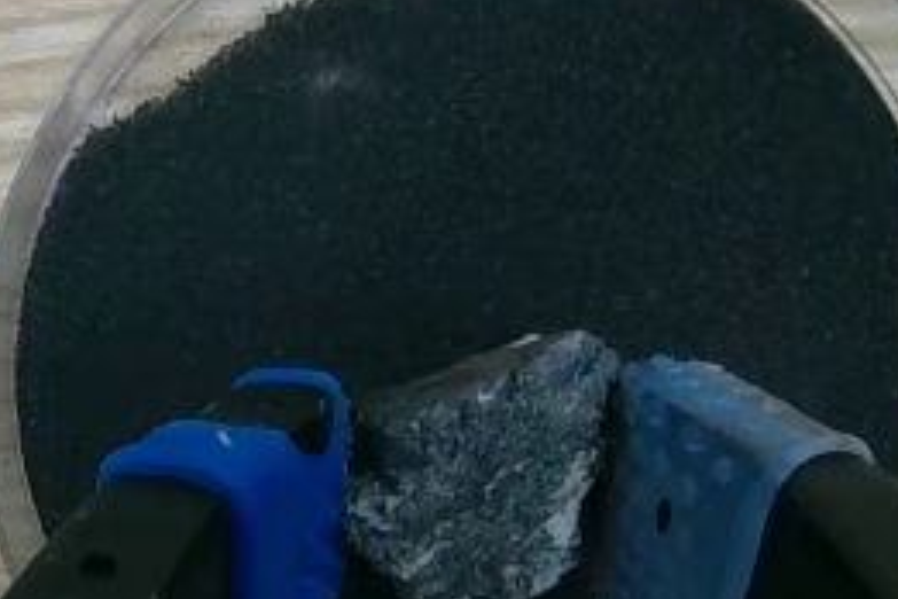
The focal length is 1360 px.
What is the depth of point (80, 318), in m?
0.119
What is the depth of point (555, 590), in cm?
12.7
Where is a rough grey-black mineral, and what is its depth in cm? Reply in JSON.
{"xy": [473, 452], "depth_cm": 13.4}
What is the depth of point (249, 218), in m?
0.119
